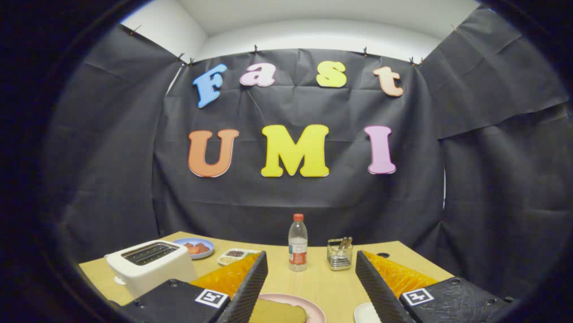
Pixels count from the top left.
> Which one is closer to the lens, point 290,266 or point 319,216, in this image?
Point 290,266, it seems.
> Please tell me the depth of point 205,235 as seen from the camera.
912 millimeters or so.
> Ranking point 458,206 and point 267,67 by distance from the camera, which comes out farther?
I think point 267,67.
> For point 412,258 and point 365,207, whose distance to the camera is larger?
Point 365,207 is deeper.
